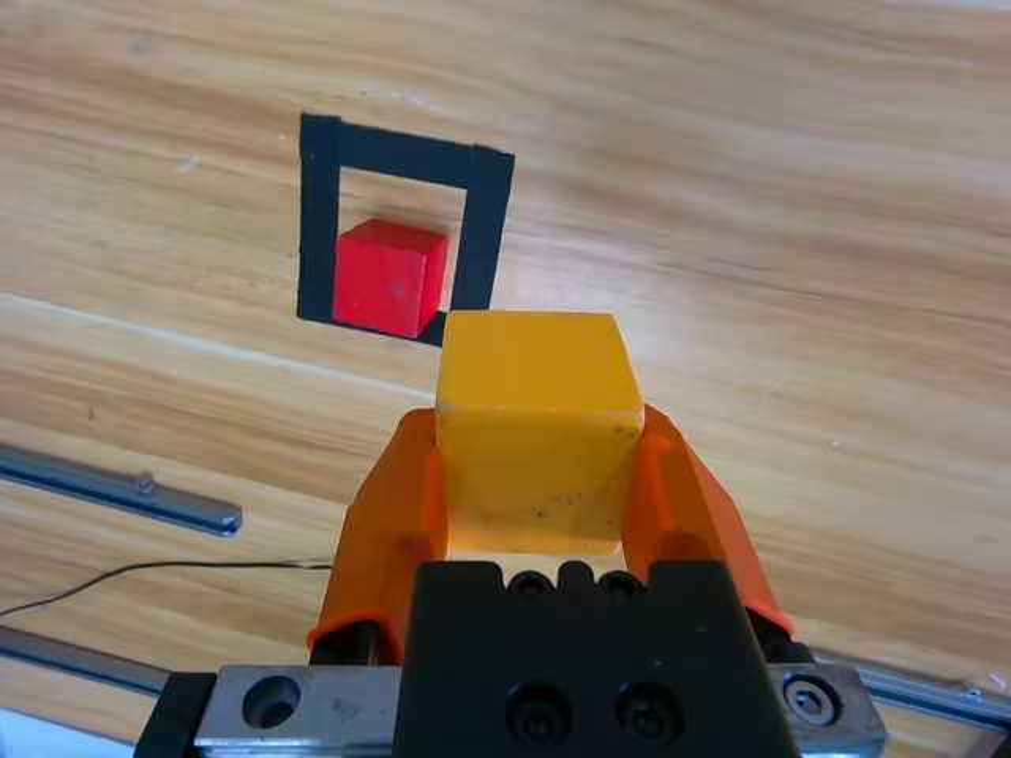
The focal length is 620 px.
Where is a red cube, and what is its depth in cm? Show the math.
Pixel: (390, 277)
Edge pixels: (378, 331), (398, 223)
Size in the image = sqrt((398 - 378)^2 + (331 - 223)^2) = 110 px
Physical size ≈ 5.2 cm
Depth = focal length * physical size / size in the image = 620 * 5.2 / 110 = 29.3 cm
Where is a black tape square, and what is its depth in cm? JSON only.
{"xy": [482, 221], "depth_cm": 29.4}
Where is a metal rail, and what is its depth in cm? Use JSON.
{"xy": [119, 488], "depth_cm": 39.6}
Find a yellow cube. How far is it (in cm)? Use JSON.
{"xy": [536, 428], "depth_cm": 12.4}
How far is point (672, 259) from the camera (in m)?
0.29
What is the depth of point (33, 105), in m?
0.30
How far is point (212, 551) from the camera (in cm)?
42.5
